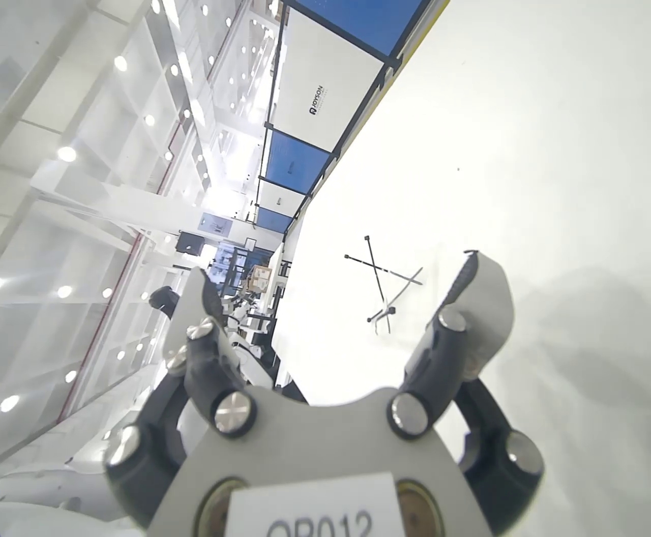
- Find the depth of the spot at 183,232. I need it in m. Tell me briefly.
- Depth: 5.36 metres.
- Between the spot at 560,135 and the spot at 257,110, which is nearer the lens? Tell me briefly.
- Looks like the spot at 560,135.
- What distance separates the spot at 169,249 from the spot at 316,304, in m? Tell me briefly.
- Just about 7.90 metres.
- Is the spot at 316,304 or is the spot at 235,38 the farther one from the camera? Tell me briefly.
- I think the spot at 235,38.
